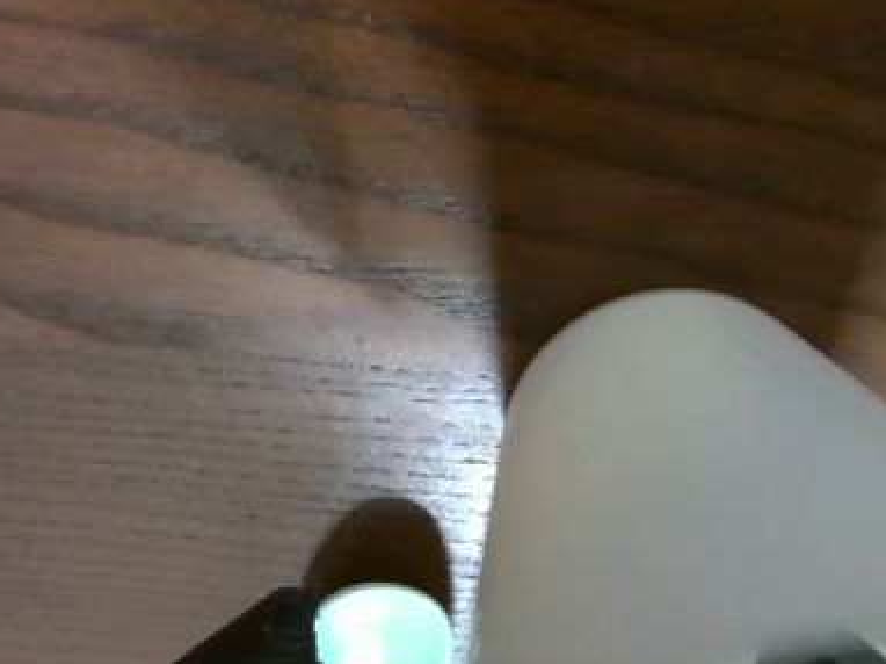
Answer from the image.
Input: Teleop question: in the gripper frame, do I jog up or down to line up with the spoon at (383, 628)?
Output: down
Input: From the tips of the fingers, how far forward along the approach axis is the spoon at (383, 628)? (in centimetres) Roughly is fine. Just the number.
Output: 4
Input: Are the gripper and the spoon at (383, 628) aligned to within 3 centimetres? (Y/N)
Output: N
